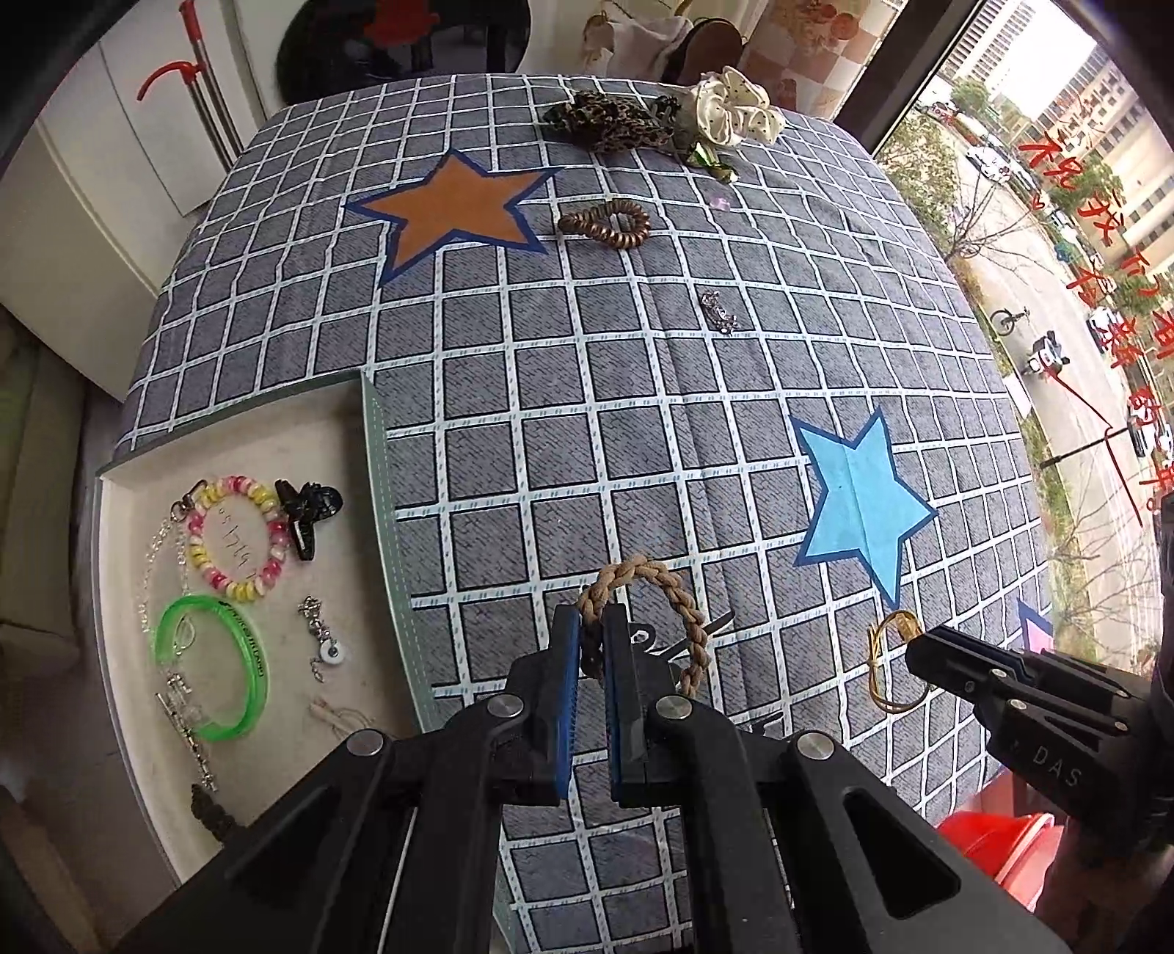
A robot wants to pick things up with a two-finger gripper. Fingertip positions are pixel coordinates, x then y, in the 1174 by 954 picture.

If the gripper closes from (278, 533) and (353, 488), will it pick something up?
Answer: Yes

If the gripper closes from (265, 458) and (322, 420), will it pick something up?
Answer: No

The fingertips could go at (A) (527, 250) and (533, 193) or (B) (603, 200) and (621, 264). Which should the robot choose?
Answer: B

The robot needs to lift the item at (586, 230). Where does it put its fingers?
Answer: [[598, 201], [618, 262]]

